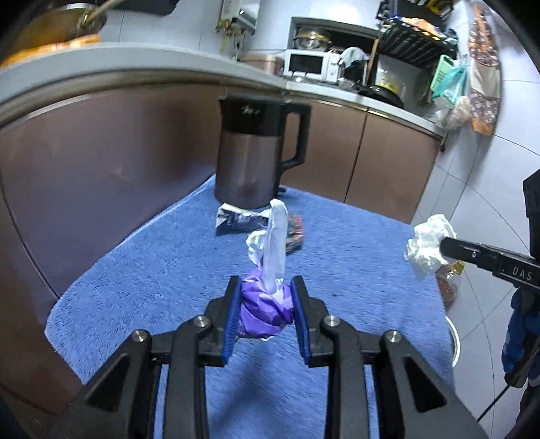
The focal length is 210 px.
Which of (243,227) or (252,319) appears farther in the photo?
(243,227)

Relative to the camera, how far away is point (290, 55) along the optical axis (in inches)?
49.32

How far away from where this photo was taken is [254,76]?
0.60 metres

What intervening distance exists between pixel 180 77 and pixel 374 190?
1.09 meters

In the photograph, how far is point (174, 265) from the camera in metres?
0.30

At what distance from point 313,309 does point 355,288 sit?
25.1 cm

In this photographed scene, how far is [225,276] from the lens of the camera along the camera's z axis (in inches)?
11.58

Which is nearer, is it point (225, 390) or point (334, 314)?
point (225, 390)

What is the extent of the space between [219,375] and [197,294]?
118mm

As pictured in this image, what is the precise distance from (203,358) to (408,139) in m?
1.21

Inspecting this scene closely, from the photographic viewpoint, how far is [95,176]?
0.768ft

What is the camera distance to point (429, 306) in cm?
26.3

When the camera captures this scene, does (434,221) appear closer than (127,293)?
Yes

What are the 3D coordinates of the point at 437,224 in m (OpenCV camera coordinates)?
(0.162, 0.003, 0.155)

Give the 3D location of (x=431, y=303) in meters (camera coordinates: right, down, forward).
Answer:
(0.291, 0.147, 0.268)

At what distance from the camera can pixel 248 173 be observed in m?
0.43

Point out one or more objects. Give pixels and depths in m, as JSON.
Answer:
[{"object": "blue towel", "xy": [161, 270], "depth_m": 0.282}, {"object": "crumpled purple bag", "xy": [265, 312], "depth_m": 0.101}]

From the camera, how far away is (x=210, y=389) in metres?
0.16
